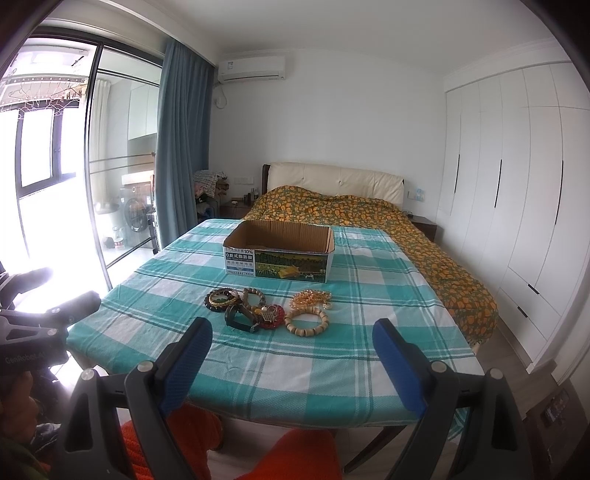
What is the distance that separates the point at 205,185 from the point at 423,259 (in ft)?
7.767

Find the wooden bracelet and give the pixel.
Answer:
[306,322]

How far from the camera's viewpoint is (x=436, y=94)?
2.005 meters

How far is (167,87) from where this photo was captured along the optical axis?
4.647 ft

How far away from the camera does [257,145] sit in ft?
8.601

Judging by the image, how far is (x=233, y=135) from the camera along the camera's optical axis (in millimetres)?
2589

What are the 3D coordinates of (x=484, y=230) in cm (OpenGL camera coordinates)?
(195.6, 24.9, -165.2)

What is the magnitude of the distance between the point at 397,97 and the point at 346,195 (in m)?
1.548

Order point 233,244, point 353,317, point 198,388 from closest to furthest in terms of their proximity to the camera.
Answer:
point 198,388 → point 353,317 → point 233,244

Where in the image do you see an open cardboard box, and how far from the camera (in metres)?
(278, 253), 0.563 metres

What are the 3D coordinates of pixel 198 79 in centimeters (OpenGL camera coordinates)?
(-109.6, 207.4, -191.9)

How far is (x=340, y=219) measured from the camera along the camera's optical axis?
219.1 cm

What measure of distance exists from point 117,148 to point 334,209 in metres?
3.018

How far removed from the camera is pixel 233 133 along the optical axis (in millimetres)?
2576

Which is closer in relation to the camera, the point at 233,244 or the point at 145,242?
the point at 233,244

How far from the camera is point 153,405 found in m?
0.054

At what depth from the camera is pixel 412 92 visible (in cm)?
207.3

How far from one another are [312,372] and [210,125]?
3.136 m

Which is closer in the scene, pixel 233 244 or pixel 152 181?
pixel 233 244
